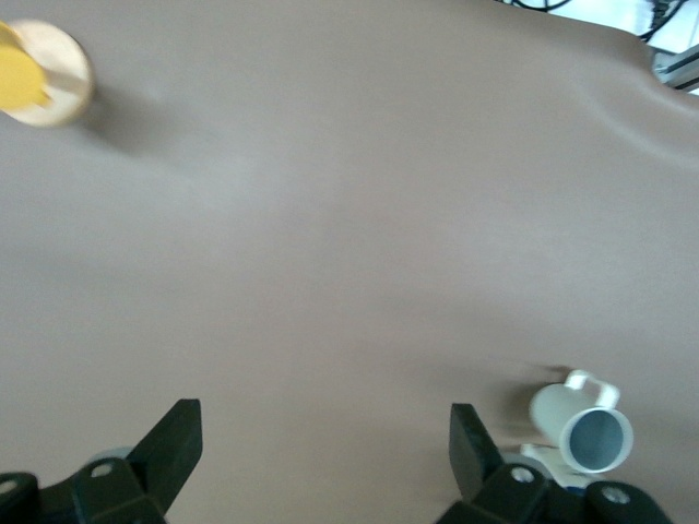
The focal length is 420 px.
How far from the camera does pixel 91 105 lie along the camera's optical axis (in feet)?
1.84

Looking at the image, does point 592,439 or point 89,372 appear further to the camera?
point 89,372

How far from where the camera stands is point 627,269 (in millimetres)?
594

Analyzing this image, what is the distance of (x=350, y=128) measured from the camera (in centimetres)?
57.1

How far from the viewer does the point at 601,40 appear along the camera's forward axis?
22.34 inches

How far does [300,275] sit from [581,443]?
17.14 inches

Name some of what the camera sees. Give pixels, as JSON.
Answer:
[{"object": "cup", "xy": [581, 424]}]

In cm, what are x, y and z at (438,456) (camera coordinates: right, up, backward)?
(12.3, -27.4, -60.6)

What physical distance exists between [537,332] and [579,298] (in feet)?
0.25

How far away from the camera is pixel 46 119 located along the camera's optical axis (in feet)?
1.80

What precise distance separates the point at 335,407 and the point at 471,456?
50.0 centimetres

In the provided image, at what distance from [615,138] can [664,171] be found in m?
0.09

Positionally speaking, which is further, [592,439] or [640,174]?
[640,174]

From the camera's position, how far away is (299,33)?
56.0cm

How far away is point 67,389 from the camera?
0.59 metres

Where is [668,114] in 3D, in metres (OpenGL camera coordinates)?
(0.433, 0.209, -0.575)

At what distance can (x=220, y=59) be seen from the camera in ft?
1.84
